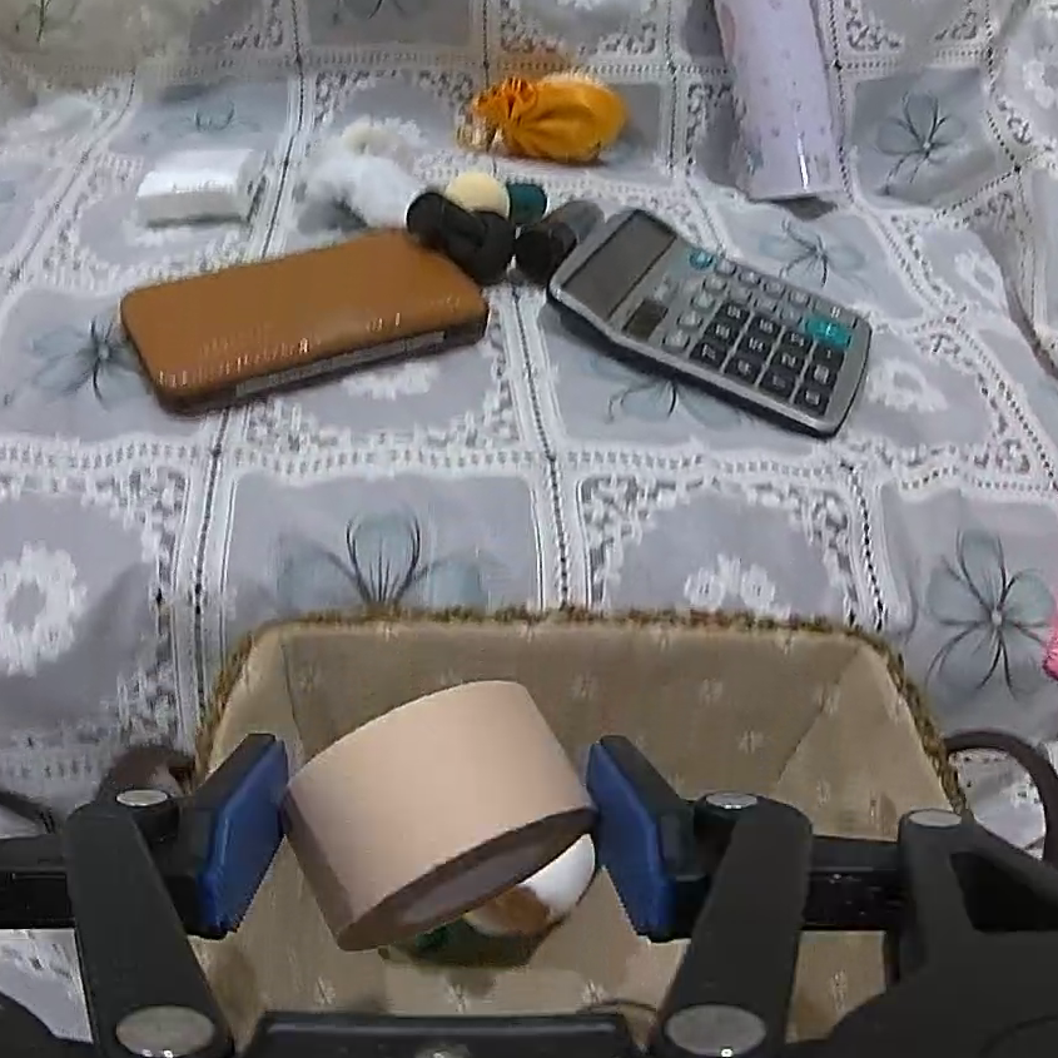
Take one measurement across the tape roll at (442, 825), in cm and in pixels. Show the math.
Physical size ≈ 4.2 cm
Edges: (305, 872), (560, 745)
Size in pixels = √((560 − 305)² + (872 − 745)²) = 285 px
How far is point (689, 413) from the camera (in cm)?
37.8
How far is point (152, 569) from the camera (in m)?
0.296
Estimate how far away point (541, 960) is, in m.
0.298
